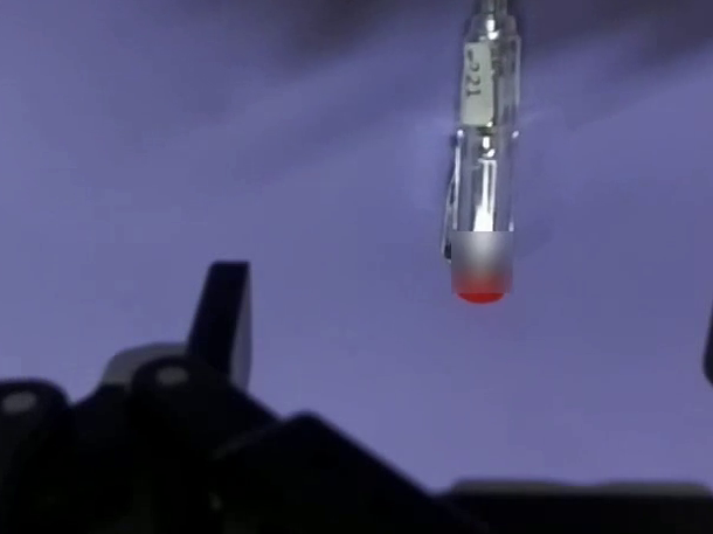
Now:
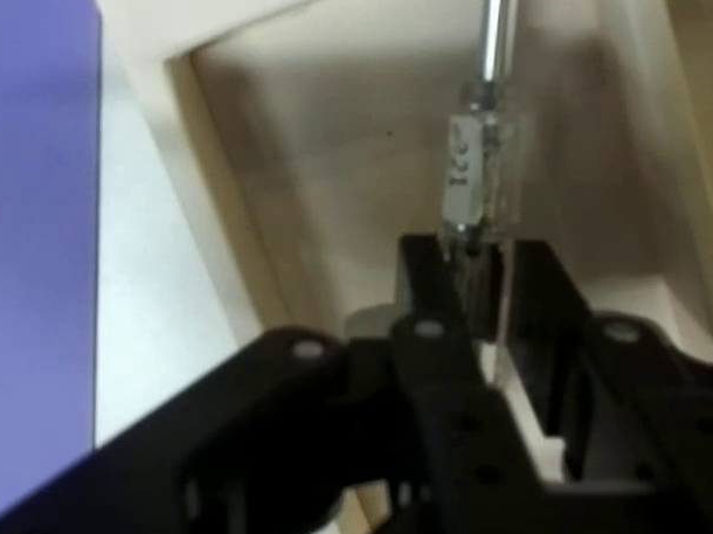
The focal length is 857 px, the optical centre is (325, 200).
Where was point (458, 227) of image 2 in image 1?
moved
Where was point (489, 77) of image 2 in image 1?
moved
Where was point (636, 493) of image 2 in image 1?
on the gripper
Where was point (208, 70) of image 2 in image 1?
out of view
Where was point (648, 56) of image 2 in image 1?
out of view
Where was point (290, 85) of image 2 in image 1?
out of view
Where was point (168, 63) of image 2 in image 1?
out of view
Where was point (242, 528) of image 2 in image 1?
on the gripper
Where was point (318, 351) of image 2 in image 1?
on the gripper
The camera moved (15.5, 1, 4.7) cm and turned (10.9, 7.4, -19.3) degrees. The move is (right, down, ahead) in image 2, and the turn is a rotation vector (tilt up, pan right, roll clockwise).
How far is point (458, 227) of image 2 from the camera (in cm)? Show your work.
In image 1: it moved, so can't triangulate
Depth: about 16.2 cm
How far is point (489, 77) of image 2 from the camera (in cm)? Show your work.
In image 1: it moved, so can't triangulate
Depth: about 16.0 cm
